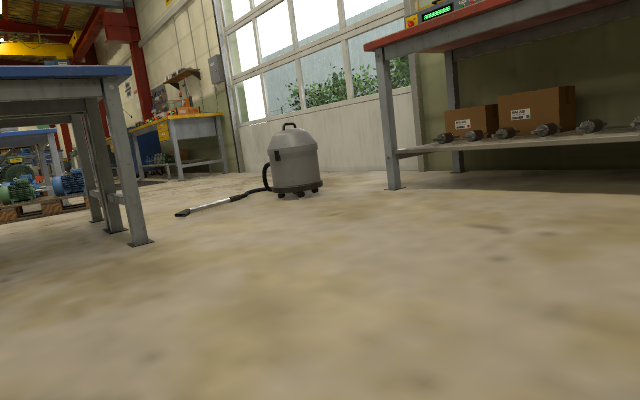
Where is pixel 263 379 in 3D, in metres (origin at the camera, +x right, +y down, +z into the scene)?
(-0.096, 0.304, 0.701)

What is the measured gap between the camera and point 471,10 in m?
1.92

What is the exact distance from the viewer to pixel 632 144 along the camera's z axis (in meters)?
2.21

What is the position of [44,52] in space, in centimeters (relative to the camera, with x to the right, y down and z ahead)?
(-722.4, -386.8, 1085.5)

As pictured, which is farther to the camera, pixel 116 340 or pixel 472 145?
pixel 472 145

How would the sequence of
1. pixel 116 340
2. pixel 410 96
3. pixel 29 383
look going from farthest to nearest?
1. pixel 410 96
2. pixel 116 340
3. pixel 29 383

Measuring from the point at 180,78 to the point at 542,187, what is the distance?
20.468 feet

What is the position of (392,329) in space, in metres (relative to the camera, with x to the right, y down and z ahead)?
(0.143, 0.256, 0.817)

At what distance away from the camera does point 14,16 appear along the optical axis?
10828mm

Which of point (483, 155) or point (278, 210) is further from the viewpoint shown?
point (483, 155)

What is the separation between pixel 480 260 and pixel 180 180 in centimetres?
524.5

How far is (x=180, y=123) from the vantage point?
581.2cm

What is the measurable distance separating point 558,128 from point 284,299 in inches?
70.66

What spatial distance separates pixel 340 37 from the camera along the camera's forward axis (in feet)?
12.65

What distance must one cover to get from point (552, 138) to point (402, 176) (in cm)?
136.8

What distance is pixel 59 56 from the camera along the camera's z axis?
1098.7 centimetres

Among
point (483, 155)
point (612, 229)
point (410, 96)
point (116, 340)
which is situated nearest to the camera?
point (116, 340)

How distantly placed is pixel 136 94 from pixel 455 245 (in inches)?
383.11

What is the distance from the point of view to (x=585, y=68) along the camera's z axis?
7.607 feet

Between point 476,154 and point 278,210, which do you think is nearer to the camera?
point 278,210

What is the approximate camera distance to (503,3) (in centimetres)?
180.6

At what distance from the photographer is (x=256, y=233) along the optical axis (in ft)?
6.03

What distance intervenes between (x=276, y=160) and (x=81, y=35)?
32.363ft
